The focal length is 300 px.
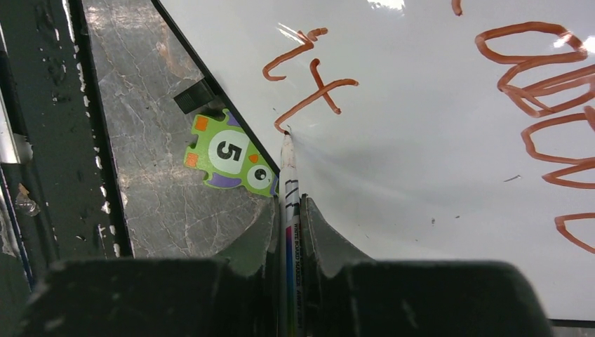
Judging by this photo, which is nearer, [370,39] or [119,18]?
[370,39]

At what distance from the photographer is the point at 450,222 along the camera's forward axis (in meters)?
0.170

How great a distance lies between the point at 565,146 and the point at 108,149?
0.255m

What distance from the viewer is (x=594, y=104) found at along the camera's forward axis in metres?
0.114

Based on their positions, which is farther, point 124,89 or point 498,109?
point 124,89

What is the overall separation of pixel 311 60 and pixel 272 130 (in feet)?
0.174

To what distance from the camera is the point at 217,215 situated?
23.0 centimetres

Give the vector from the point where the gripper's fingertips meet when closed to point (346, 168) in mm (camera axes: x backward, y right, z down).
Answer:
(-31, 31, -18)

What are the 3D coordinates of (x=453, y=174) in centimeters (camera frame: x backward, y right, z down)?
(-15.3, 8.0, 0.2)

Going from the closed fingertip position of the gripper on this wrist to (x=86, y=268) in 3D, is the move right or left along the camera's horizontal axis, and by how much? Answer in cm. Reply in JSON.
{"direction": "left", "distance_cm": 2.2}

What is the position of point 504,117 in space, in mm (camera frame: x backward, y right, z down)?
(-129, 89, -22)

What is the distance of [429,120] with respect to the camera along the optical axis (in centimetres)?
14.4

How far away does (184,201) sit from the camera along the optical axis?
0.735ft

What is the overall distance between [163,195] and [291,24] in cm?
14.9

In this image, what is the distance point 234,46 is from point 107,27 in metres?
0.093

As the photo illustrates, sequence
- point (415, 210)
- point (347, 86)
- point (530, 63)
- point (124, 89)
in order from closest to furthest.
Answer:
1. point (530, 63)
2. point (347, 86)
3. point (415, 210)
4. point (124, 89)

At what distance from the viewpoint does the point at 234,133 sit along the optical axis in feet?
0.662

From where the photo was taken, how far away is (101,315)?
0.030 metres

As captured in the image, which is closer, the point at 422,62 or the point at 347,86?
the point at 422,62

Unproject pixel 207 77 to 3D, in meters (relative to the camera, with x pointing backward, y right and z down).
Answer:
(-0.187, -0.055, -0.057)

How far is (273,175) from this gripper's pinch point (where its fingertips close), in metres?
0.066

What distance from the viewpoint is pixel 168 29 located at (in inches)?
7.81

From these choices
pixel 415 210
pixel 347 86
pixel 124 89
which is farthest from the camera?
pixel 124 89

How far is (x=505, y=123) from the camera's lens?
0.130 meters

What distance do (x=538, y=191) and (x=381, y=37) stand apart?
10.2 cm

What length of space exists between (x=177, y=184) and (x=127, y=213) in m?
0.042

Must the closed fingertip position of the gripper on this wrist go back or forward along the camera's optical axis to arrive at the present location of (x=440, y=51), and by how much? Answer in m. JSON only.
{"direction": "back", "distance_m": 0.024}
